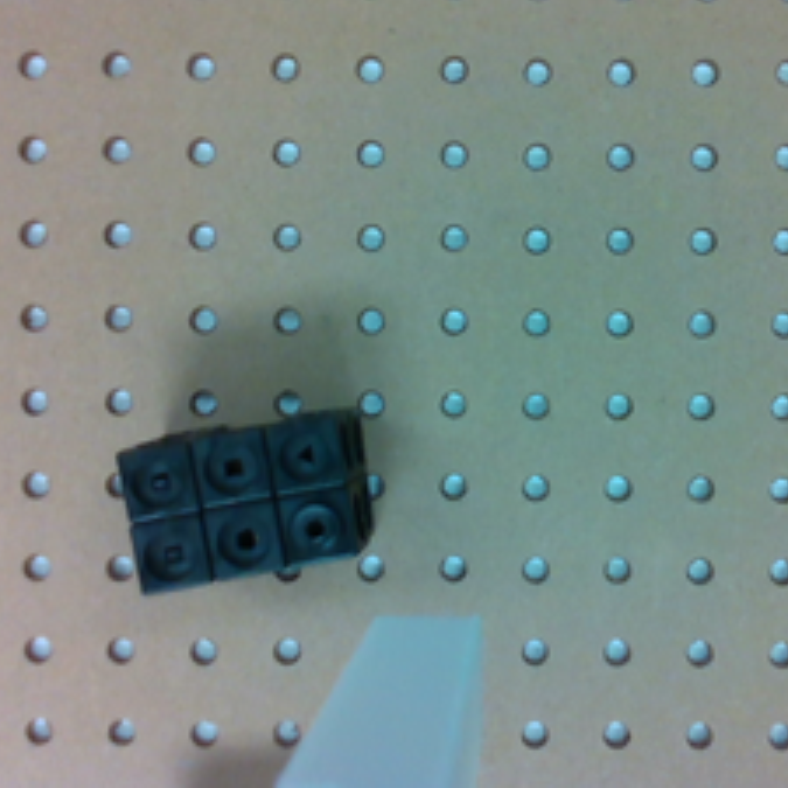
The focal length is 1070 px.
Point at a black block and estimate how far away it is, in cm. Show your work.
Location: (173, 558)
Opposite edges: (166, 518), (177, 587)
Size in the image = sqrt((177 - 166)^2 + (587 - 518)^2) = 70 px
Actual size: about 1.9 cm
Distance = focal length * actual size / size in the image = 1070 * 1.9 / 70 = 29.0 cm
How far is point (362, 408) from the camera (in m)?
0.329
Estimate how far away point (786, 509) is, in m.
0.331
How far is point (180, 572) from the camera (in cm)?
29.1
